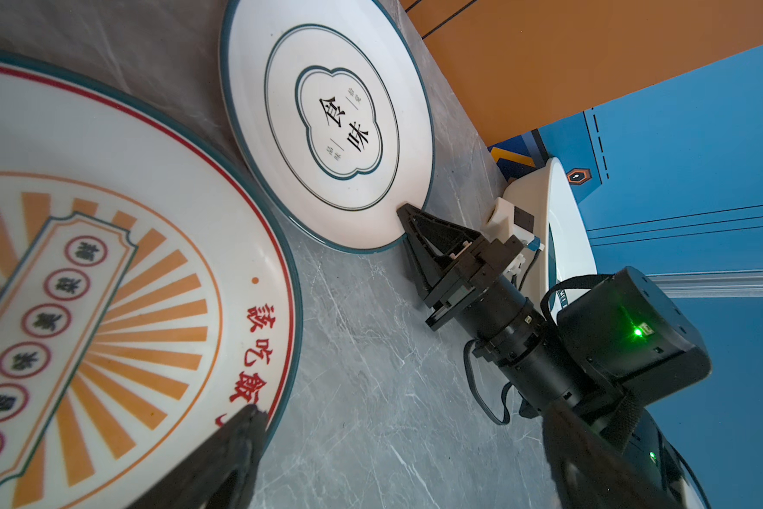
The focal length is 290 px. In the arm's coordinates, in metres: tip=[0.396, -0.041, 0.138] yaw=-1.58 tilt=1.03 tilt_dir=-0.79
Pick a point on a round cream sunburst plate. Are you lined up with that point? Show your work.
Round cream sunburst plate: pixel (151, 306)
Where the gripper would land if lowered vertically: (247, 376)
Offset right in the picture ≈ -0.045 m
Offset up in the picture ≈ 0.036 m
Picture right, in the arm's axes = (cos(yaw), sin(yaw)) = (cos(-1.58), sin(-1.58)) = (-0.009, -1.000)
Picture up, in the arm's axes = (-sin(yaw), cos(yaw)) = (1.000, -0.009)
Move = offset right × picture right + offset up × picture up = -0.045 × (-0.009, -1.000) + 0.036 × (1.000, -0.009) = (0.036, 0.045) m
Target = tip + move = (0.396, -0.041) + (0.036, 0.045) = (0.432, 0.004) m
Length of the move = √(0.036² + 0.045²) = 0.058 m
Lined up (within 0.02 m)? 0.058 ≥ 0.02, so no
